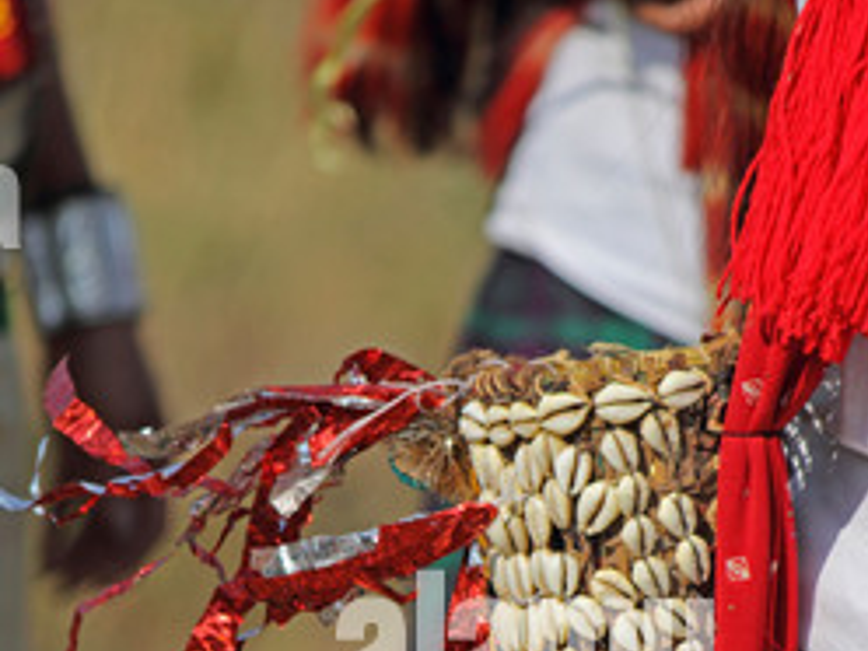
Input: Ranking the white t-shirt at (610, 176) and the spot at pixel (603, 435) by distance from the camera, which comes out farther?
Output: white t-shirt at (610, 176)
Input: Ranking the spot at pixel (722, 414) and the spot at pixel (8, 635) by distance from the camera, which comes out farther?
Output: spot at pixel (8, 635)
Input: Report the point-to-point distance between the spot at pixel (722, 414) and the white t-shirt at (610, 176). Answer in m. No need to be exact. Digits only.
Output: 0.6
Input: What distance separates the spot at pixel (743, 397) from the camera? Answer in m. No need to be exact. Digits only.
Output: 1.6
Input: How far are the spot at pixel (743, 397) and the spot at pixel (8, 635) from each other? Answer in m. No need to be exact. Digits only.
Output: 0.7
